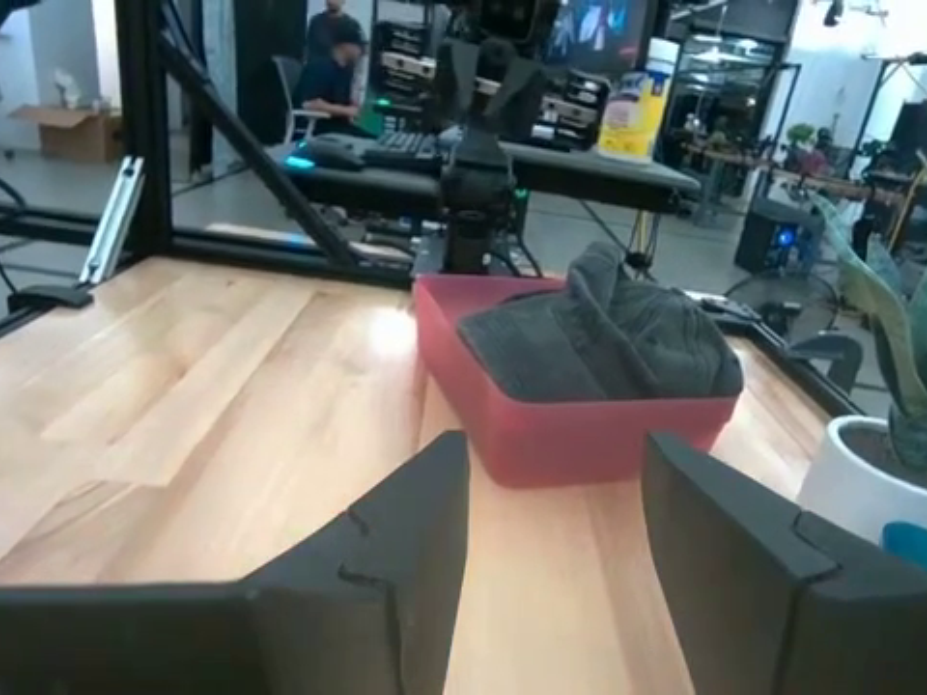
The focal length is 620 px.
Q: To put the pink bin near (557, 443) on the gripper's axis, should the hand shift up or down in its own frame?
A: down
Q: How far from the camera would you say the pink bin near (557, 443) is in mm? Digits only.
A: 399
